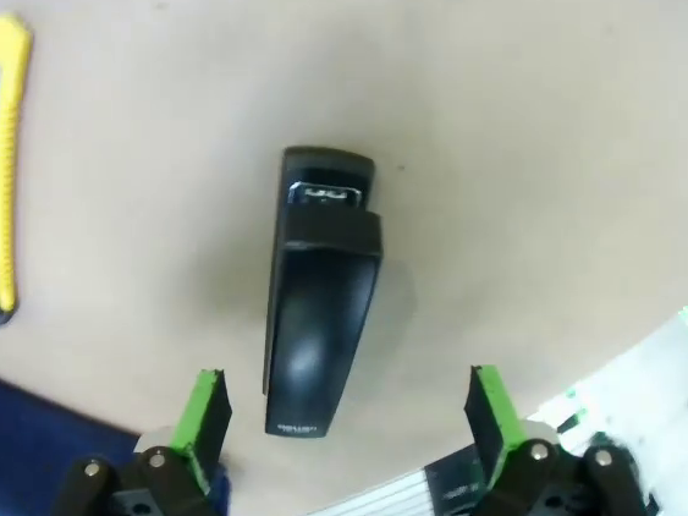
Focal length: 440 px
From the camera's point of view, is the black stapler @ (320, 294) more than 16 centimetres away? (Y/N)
N
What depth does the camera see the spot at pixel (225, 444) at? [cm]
23.0 centimetres
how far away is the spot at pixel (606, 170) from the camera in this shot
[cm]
16.4 centimetres
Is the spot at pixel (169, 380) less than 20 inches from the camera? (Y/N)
Y
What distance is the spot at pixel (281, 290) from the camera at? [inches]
4.8 inches
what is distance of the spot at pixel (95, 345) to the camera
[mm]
187 millimetres
